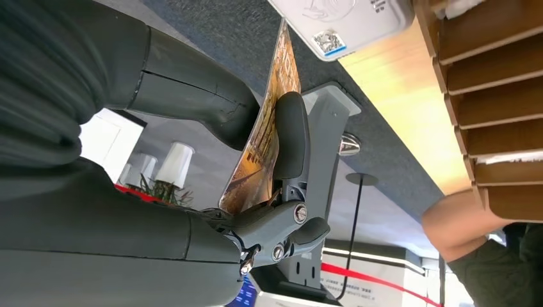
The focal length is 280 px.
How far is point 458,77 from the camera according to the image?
0.172m

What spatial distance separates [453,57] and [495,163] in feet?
0.306

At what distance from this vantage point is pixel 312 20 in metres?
0.222

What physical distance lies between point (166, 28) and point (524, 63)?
1.569m

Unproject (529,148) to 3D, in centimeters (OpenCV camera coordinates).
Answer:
(16.2, -0.6, 17.1)

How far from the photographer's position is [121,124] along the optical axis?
100.72 inches

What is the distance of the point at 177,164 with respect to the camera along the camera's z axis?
288.8 centimetres

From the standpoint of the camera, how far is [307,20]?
0.223 metres

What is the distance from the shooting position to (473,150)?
192 mm

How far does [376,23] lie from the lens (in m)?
0.212

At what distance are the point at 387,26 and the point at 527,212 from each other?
6.71 inches

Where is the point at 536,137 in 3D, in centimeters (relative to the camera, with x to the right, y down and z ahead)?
(16.6, -1.2, 17.1)

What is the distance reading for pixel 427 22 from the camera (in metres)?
0.155

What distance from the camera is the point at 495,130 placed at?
0.189 meters

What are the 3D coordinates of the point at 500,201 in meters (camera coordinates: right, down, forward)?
(0.178, 0.035, 0.211)
